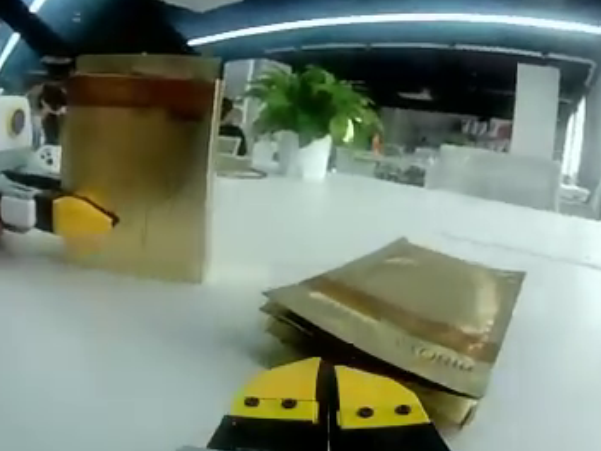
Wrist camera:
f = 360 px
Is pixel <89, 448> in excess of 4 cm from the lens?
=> Yes.
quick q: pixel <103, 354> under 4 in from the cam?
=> No.
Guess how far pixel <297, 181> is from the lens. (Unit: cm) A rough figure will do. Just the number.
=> 95
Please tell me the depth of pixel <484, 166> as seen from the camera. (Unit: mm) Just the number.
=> 1087
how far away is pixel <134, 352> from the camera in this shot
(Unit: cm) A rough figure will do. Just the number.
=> 17
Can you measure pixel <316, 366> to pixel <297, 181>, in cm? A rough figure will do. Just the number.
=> 86
